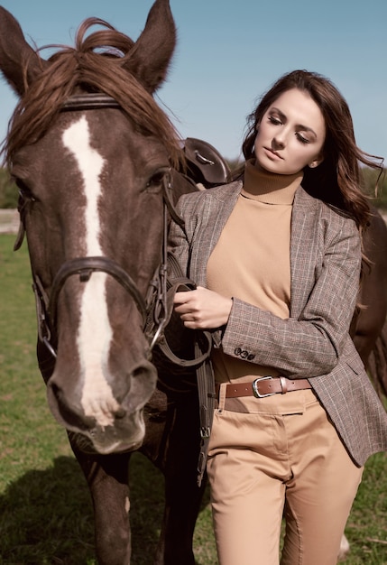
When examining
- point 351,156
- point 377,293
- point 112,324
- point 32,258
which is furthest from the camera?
point 377,293

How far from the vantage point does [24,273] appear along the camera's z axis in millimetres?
15227

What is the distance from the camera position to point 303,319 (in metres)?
2.15

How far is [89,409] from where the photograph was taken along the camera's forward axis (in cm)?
156

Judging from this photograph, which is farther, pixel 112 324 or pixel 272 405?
pixel 272 405

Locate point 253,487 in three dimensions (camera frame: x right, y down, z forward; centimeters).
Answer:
(20, 69, 207)

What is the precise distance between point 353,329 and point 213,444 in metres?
1.59

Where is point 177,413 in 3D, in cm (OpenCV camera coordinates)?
(-7, 54, 255)

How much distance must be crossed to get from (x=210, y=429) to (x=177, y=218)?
744 millimetres

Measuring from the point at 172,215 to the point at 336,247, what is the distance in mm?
612

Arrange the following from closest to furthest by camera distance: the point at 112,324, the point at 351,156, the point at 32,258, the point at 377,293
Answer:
the point at 112,324
the point at 32,258
the point at 351,156
the point at 377,293

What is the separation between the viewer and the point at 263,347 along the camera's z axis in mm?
2059

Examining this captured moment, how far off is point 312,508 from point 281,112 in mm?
1402

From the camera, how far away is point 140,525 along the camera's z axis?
3.96 meters

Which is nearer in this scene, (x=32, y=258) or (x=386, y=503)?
(x=32, y=258)

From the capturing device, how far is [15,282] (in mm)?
14164

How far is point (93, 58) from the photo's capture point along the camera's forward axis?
2016 mm

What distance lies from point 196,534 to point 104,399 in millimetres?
2583

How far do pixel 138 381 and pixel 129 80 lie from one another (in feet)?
3.22

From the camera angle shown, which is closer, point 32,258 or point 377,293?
point 32,258

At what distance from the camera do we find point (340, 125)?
227 centimetres

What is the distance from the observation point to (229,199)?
7.64 ft

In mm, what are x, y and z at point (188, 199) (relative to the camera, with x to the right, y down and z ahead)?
(-21, -327, 2443)
